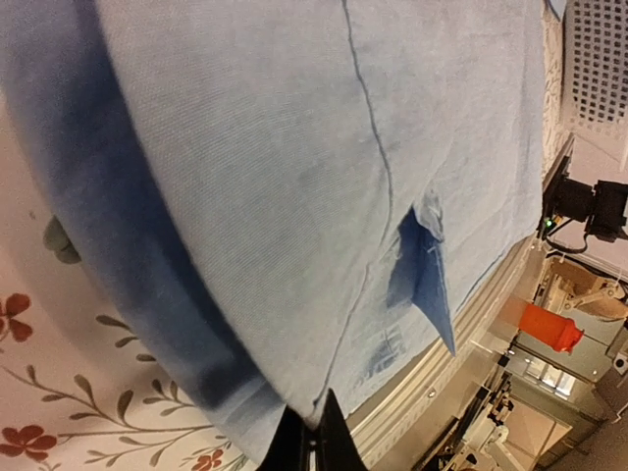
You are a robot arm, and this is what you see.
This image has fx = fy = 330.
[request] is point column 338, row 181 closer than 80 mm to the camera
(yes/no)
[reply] no
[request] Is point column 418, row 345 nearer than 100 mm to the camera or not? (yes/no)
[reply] no
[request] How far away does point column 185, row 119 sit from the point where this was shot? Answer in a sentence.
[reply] The depth is 64 mm.
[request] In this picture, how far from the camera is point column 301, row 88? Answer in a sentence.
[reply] It's about 79 mm away.
